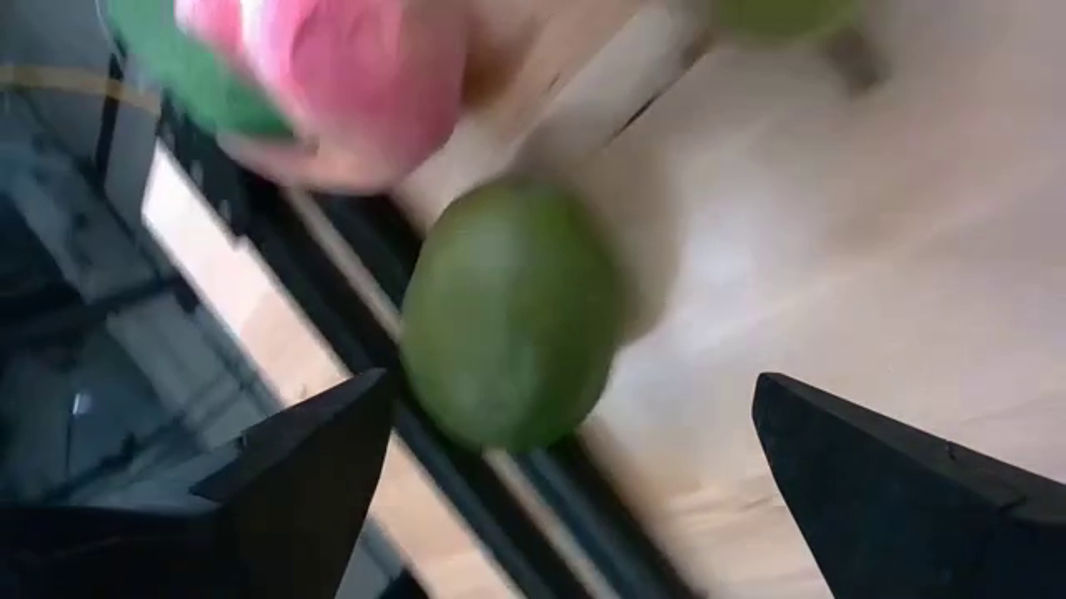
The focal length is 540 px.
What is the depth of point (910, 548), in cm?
6.9
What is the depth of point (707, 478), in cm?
19.0
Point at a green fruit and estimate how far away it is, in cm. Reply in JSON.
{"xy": [507, 316], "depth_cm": 14.9}
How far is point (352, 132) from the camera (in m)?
0.130
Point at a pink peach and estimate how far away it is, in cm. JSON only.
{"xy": [342, 75], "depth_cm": 12.0}
